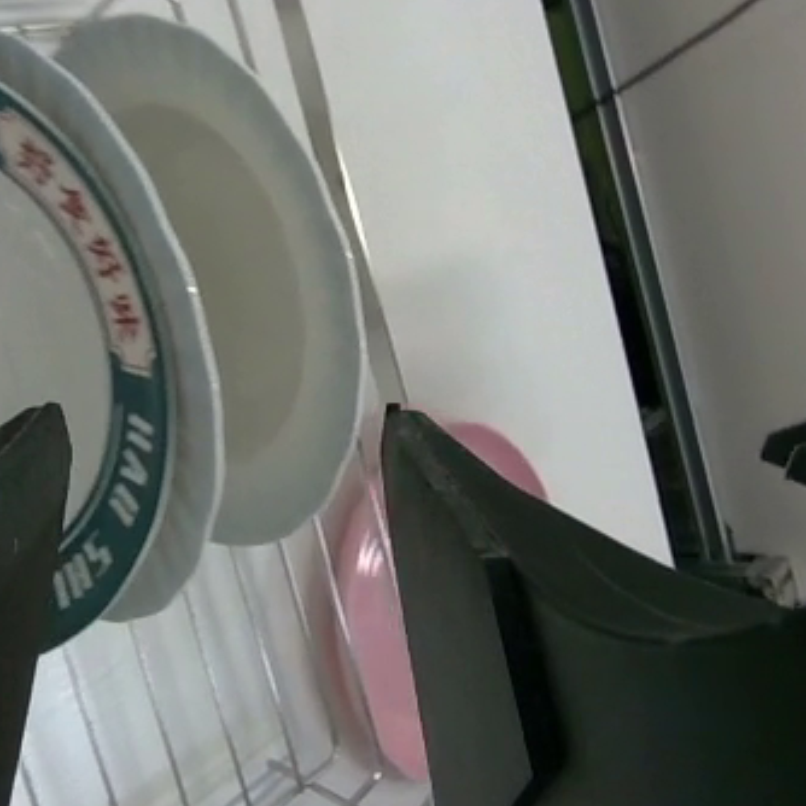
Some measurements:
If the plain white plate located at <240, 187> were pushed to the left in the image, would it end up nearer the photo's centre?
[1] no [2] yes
[1] no
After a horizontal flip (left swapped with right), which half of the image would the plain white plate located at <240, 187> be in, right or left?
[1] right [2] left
[1] right
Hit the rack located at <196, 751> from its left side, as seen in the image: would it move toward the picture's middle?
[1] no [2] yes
[2] yes
